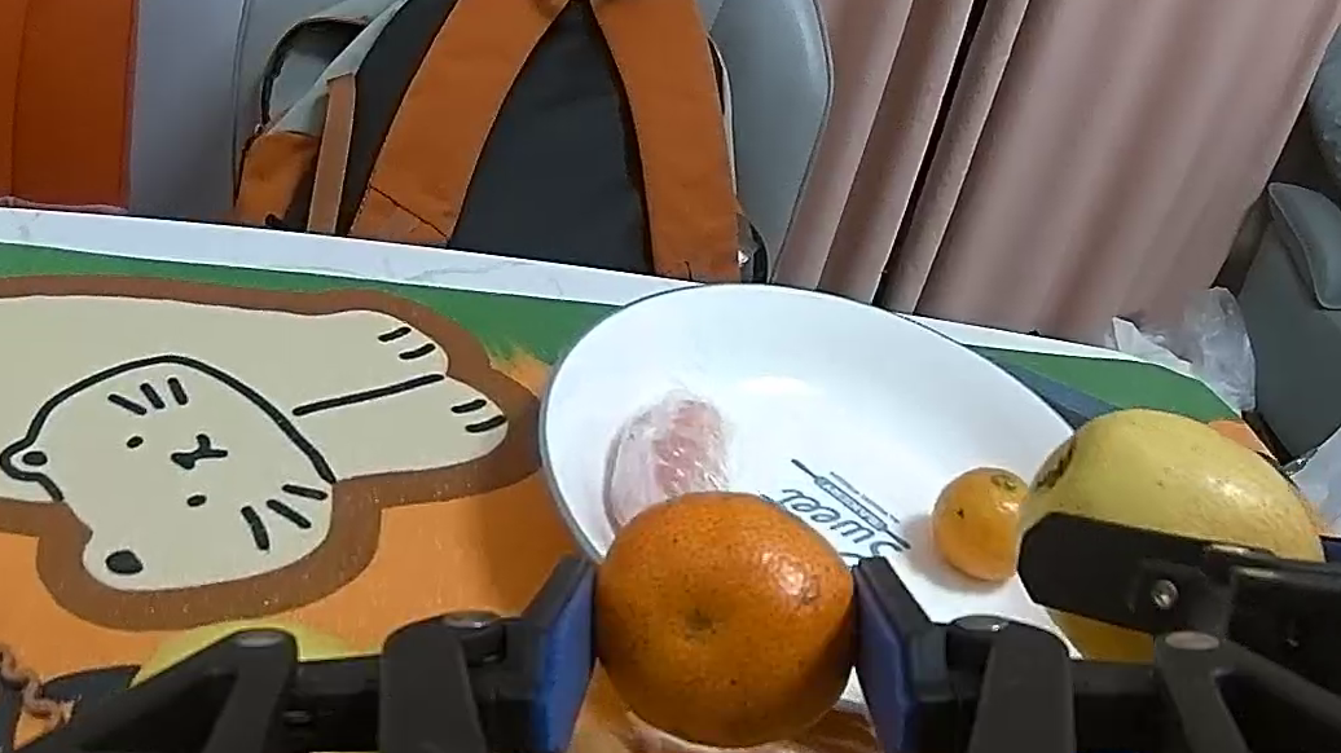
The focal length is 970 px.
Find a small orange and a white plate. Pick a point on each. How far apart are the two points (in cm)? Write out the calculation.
Small orange: pixel (721, 599), depth ~ 12.9 cm
White plate: pixel (851, 413), depth ~ 37.6 cm
Gap across the image ~ 5.0 cm
Depth gap = 37.6 - 12.9 = 24.7 cm
Straight-line distance = sqrt(gap across the image**2 + depth gap**2) = sqrt(5.0**2 + 24.7**2) = 25.2 cm
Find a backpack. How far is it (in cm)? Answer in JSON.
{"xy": [519, 115], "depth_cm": 62.6}
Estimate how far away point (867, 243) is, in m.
1.68
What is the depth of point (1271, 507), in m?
0.17
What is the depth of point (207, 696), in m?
0.08
